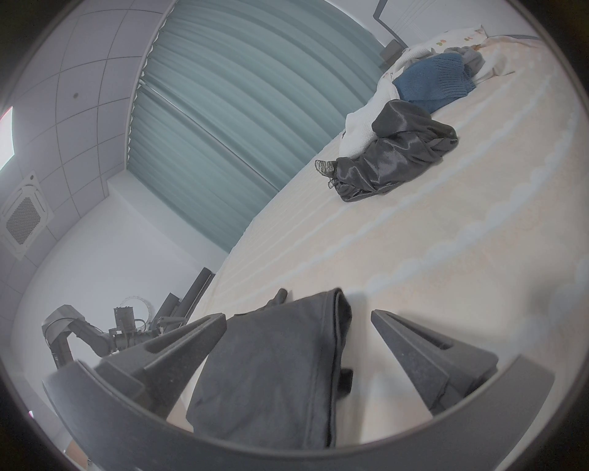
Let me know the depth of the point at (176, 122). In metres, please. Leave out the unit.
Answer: 1.353
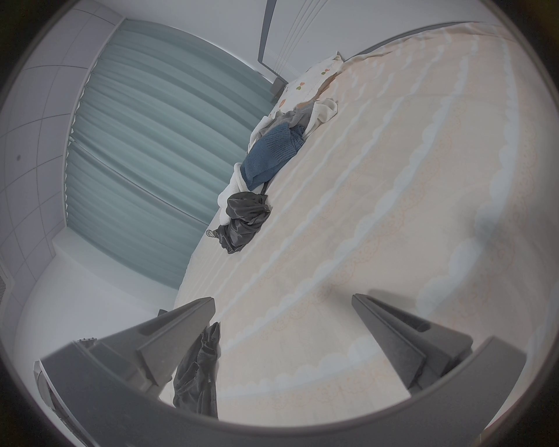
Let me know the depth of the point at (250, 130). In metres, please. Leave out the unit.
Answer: 1.346
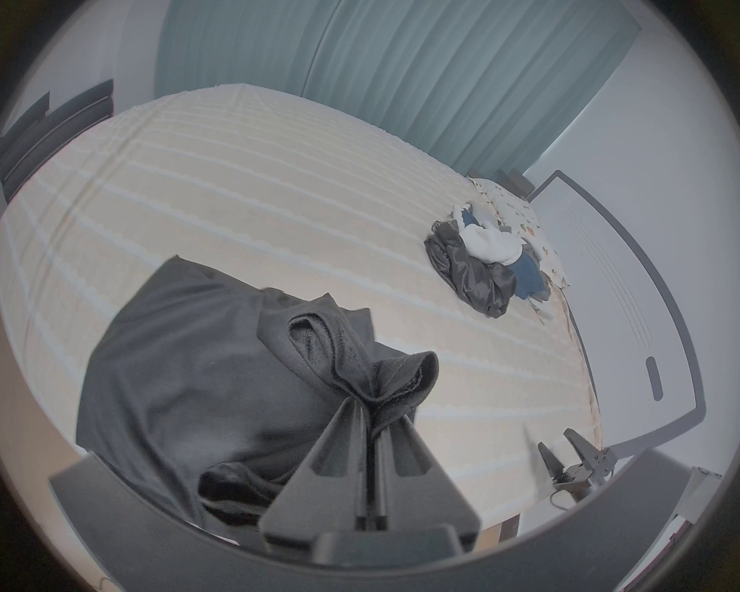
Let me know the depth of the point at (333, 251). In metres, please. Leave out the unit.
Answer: 0.280
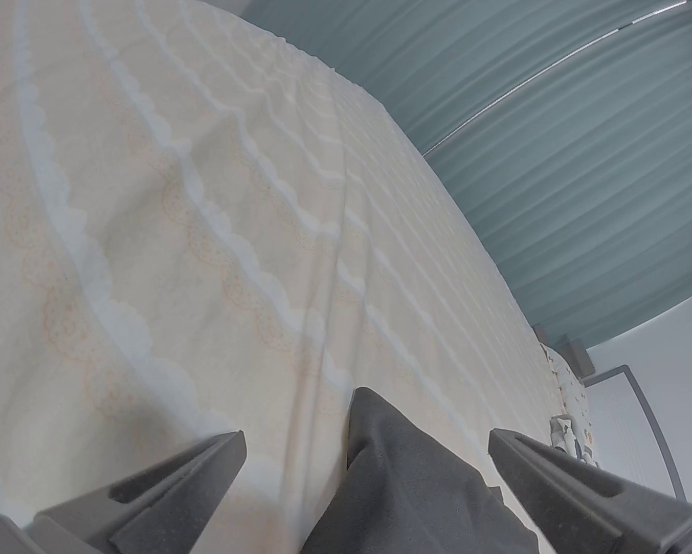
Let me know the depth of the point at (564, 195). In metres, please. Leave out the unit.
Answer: 1.165
